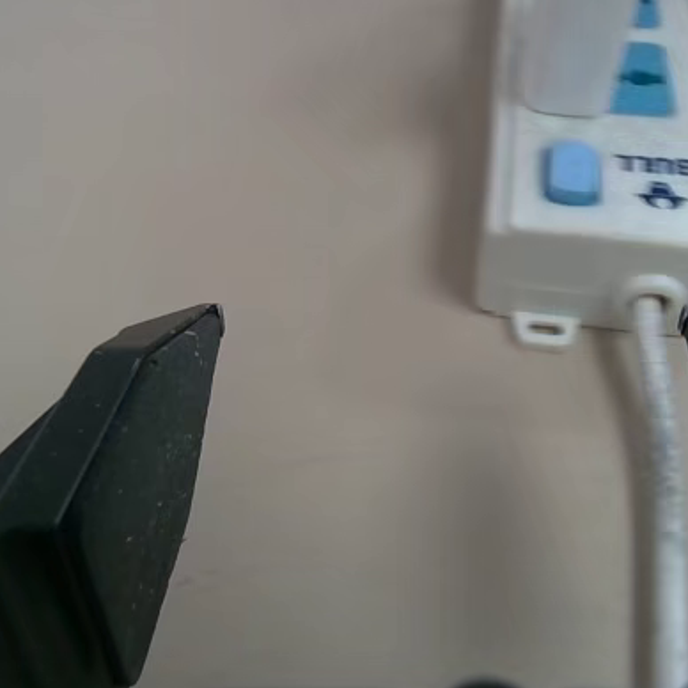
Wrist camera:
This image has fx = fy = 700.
estimated width of the blue switch (inches) = 0.6
the blue switch depth estimate (inches) = 6.4
